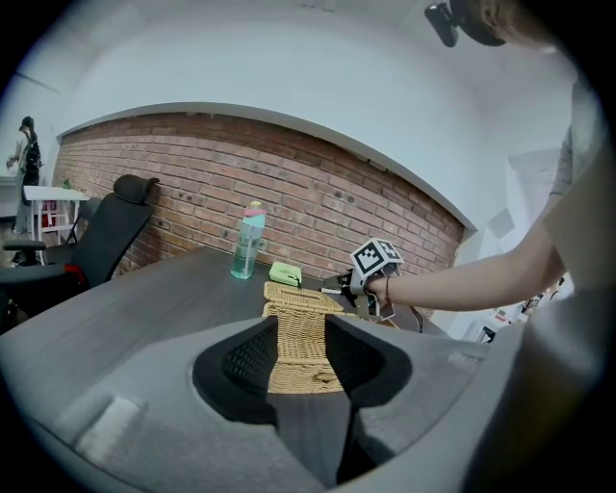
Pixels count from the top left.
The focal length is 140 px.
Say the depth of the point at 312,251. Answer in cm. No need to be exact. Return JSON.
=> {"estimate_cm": 74}
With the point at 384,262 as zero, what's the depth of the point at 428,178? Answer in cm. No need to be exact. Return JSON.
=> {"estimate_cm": 35}
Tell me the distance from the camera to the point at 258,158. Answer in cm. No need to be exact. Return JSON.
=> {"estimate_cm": 63}
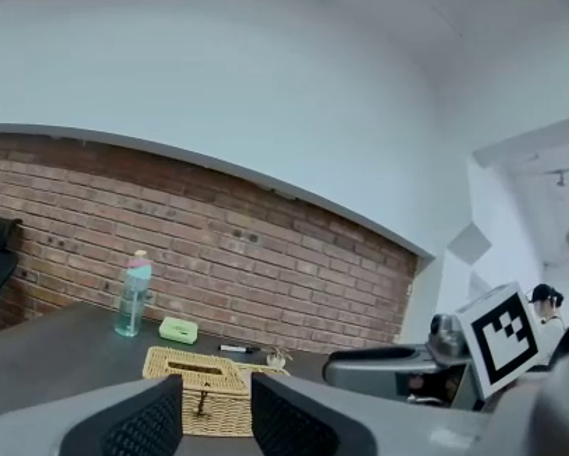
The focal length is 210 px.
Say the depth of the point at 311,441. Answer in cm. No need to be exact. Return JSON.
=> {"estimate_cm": 6}
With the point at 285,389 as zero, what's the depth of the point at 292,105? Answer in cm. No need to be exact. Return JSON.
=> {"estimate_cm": 87}
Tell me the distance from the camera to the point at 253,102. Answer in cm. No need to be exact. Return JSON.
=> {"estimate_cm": 88}
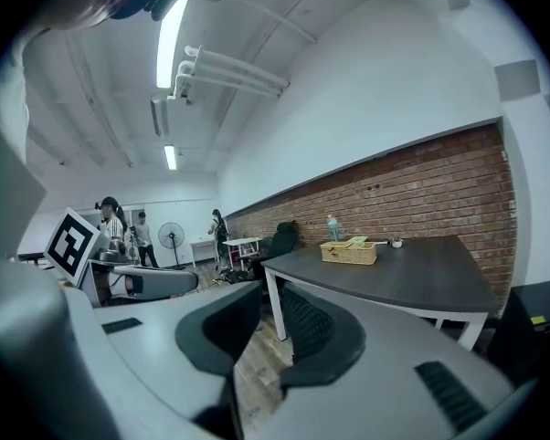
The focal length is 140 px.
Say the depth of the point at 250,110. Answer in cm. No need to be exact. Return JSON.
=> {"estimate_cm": 214}
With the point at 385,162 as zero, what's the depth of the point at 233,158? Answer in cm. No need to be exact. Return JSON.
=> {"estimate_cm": 229}
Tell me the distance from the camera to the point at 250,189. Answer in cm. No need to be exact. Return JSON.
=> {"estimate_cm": 256}
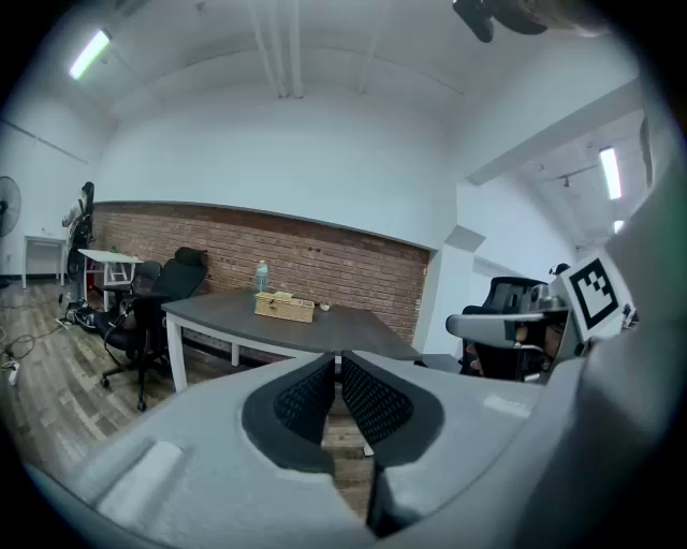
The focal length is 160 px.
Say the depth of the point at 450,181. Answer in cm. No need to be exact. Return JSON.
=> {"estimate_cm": 129}
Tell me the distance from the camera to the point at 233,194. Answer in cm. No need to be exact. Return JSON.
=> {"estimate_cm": 116}
